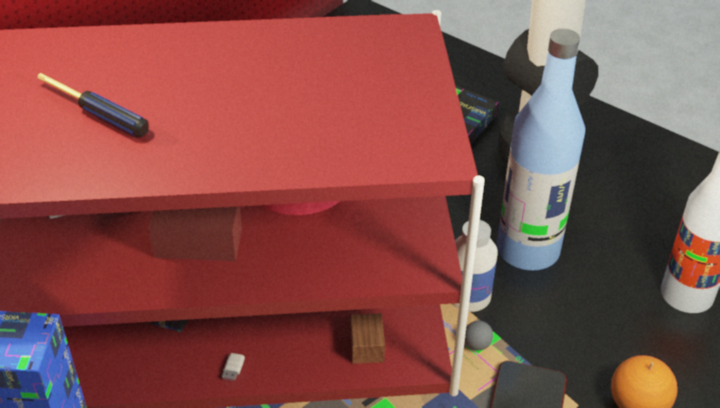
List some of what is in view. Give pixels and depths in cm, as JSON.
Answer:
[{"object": "screwdriver", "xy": [105, 110], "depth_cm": 90.1}, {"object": "ball", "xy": [478, 335], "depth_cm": 108.9}]

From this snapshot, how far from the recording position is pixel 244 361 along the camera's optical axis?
107.6cm

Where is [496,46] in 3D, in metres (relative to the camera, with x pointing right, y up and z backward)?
(0.425, 0.491, -3.175)

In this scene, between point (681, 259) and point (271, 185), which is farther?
point (681, 259)

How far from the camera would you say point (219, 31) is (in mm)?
1023

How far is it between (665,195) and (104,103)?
0.732m

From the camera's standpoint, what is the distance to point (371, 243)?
3.301 ft

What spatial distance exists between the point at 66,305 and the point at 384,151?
1.080ft

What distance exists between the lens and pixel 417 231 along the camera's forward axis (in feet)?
3.343

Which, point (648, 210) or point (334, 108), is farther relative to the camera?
point (648, 210)

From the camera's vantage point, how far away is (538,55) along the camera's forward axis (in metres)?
1.229

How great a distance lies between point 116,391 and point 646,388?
0.535 m

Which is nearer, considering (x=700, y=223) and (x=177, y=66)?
(x=177, y=66)

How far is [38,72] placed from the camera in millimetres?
970

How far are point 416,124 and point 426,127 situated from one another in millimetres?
10

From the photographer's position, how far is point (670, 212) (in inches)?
50.13

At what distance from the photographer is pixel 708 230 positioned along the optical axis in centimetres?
106.8

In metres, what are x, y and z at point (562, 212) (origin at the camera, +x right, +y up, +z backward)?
(0.228, -0.009, -1.146)
